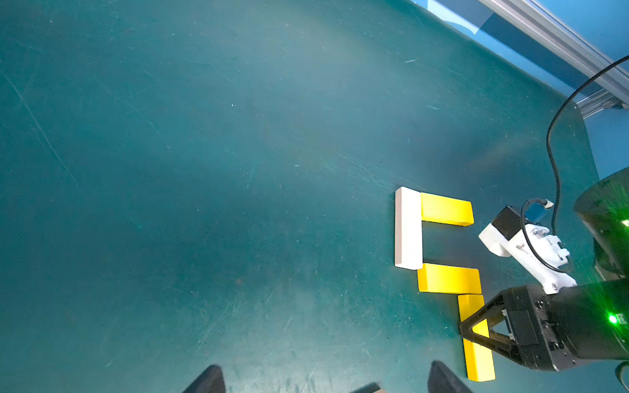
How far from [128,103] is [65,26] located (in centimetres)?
7.2

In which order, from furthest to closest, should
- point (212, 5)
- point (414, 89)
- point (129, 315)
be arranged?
point (414, 89)
point (212, 5)
point (129, 315)

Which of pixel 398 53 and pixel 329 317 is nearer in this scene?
pixel 329 317

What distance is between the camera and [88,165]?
0.197 meters

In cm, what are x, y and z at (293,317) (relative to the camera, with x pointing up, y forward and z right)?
(-10.0, 21.6, -1.8)

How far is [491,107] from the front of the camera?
0.421 metres

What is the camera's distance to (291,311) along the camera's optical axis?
21.7cm

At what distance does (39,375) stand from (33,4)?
0.253m

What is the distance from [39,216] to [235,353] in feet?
0.529

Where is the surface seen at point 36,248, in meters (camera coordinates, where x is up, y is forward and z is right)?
(-0.033, 0.173, -0.183)

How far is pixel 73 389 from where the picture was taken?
15.9 cm

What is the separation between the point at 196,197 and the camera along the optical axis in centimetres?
21.6

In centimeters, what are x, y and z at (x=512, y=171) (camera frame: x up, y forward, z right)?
(3.7, 39.6, 32.2)

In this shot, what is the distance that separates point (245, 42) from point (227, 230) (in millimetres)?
185

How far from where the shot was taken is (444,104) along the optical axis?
0.373 meters

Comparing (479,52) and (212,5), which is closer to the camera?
(212,5)

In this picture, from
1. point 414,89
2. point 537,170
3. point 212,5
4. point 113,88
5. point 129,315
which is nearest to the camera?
point 129,315

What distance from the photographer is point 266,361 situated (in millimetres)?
200

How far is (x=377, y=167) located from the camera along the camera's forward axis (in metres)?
0.295

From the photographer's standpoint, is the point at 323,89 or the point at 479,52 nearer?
the point at 323,89

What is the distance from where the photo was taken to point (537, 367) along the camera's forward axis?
19.1 centimetres

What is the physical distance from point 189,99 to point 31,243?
14.7cm

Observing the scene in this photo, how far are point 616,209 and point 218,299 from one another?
0.287m
